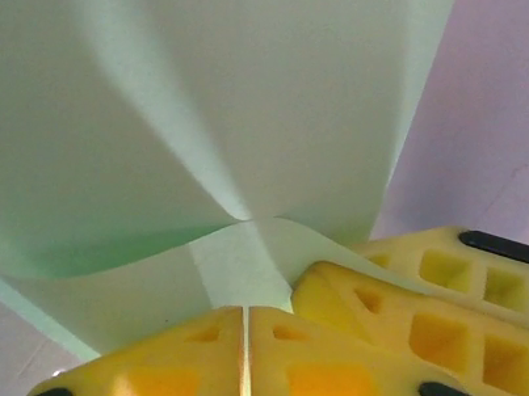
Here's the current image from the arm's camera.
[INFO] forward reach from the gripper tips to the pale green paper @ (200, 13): 1.0 cm
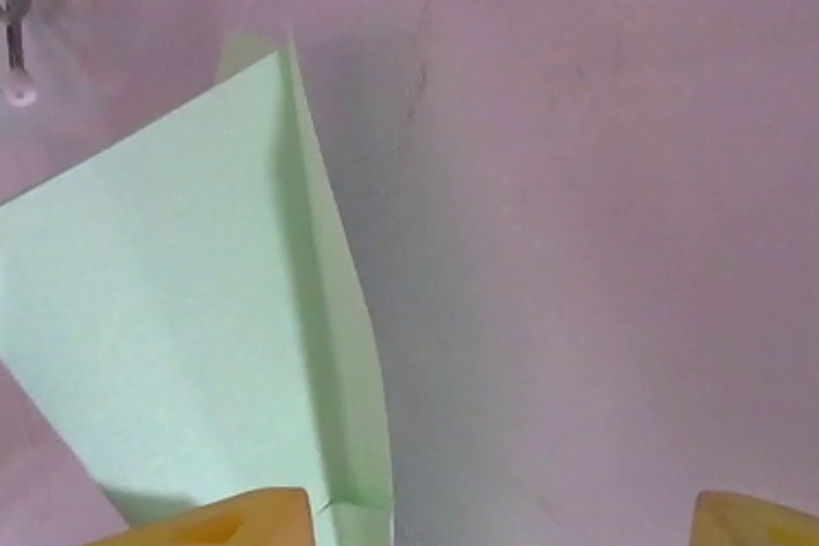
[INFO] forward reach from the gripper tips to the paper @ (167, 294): 7.6 cm
